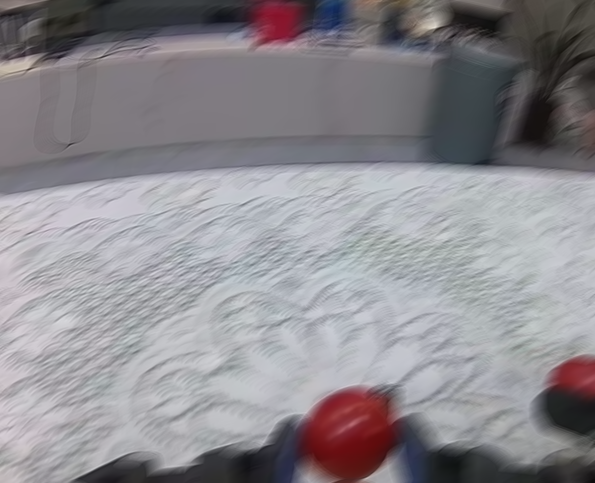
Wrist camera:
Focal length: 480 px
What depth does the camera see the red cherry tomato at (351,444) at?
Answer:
Somewhere near 13.6 centimetres.
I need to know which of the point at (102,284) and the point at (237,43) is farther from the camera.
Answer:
The point at (237,43) lies farther out.
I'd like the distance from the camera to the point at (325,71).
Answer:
Roughly 146.6 centimetres.
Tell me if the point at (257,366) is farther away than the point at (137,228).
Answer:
no
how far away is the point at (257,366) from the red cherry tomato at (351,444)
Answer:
It's about 14.1 centimetres.
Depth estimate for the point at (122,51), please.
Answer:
I'd estimate 136.1 centimetres.
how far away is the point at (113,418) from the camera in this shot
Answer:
The point at (113,418) sits about 23.5 centimetres away.
